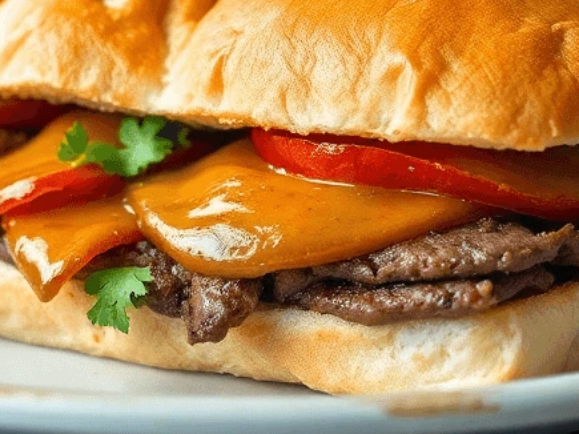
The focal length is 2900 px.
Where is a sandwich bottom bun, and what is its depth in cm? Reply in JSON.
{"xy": [301, 336], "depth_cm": 54.2}
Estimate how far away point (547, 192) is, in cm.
54.4
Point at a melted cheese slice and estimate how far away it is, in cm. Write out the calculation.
Pixel: (276, 215)
Opposite edges: (128, 209), (481, 215)
Size in the image = √((481 − 128)² + (215 − 209)²) = 353 px
Real size ≈ 6.5 cm
Depth = focal length × real size ÷ size in the image = 2900 × 6.5 ÷ 353 = 53.4 cm
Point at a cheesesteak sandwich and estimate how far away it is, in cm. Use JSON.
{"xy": [197, 152], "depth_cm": 57.5}
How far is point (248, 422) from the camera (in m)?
0.469
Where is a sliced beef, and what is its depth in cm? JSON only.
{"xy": [489, 253], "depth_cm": 52.9}
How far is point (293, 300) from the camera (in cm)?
54.3
